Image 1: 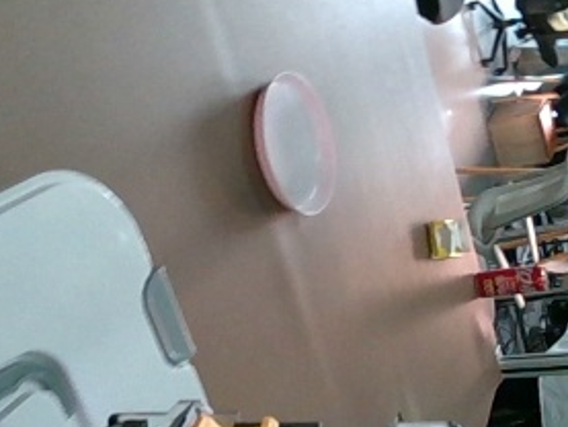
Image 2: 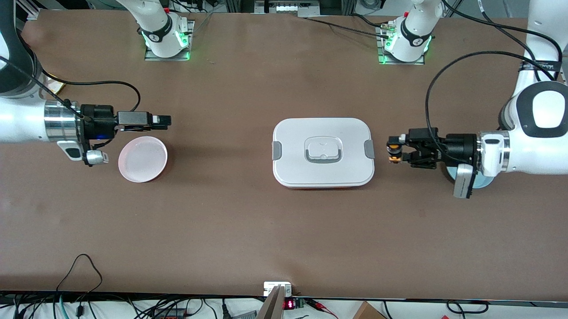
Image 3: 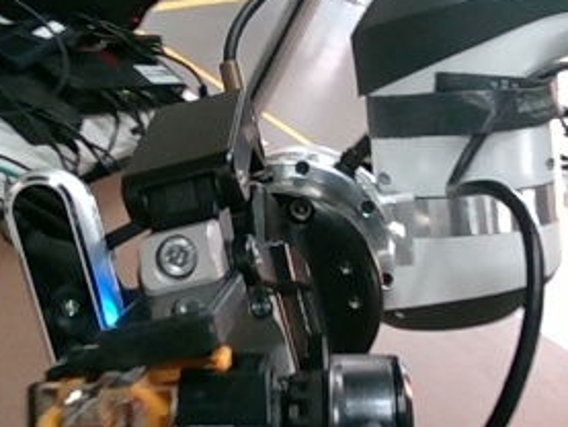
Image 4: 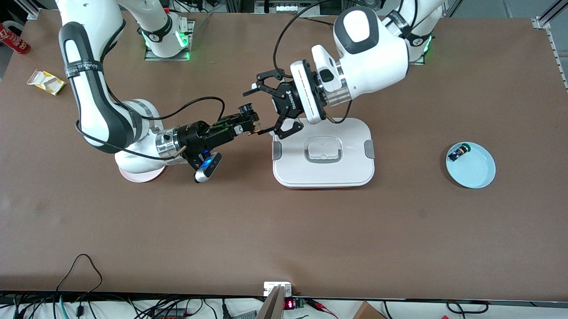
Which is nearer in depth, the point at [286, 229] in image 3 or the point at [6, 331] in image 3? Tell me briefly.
Should be the point at [286, 229] in image 3.
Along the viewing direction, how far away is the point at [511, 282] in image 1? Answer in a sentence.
I'd estimate 5.4 feet.
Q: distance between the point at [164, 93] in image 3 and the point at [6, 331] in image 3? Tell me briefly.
Around 2.0 feet, point to point.
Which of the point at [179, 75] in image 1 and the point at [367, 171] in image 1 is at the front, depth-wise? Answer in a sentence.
The point at [179, 75] in image 1 is in front.
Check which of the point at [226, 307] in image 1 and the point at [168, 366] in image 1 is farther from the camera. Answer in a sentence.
The point at [226, 307] in image 1 is the farther one.
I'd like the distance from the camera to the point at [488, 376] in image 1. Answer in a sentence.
I'd say 5.6 feet.
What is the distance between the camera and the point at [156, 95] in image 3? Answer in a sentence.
I'd say 4.2 feet.
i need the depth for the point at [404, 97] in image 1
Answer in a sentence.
I'd say 4.9 feet.
